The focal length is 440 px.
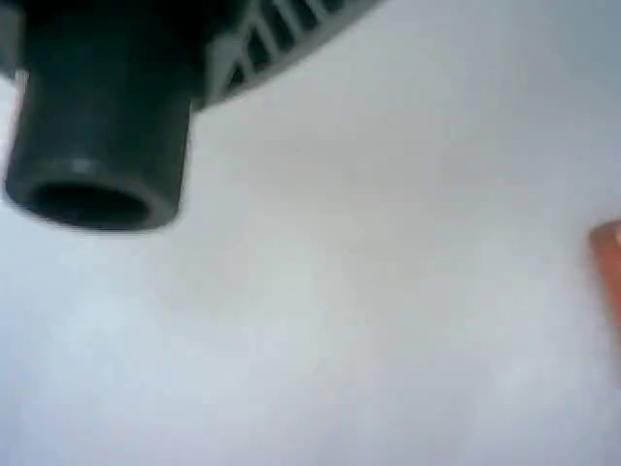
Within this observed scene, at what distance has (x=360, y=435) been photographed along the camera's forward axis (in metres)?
0.167

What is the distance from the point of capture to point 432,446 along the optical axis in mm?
167

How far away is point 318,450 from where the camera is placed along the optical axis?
16.5 cm

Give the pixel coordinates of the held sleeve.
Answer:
(97, 125)

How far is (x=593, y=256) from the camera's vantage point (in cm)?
18.4

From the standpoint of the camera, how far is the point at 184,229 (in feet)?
0.582
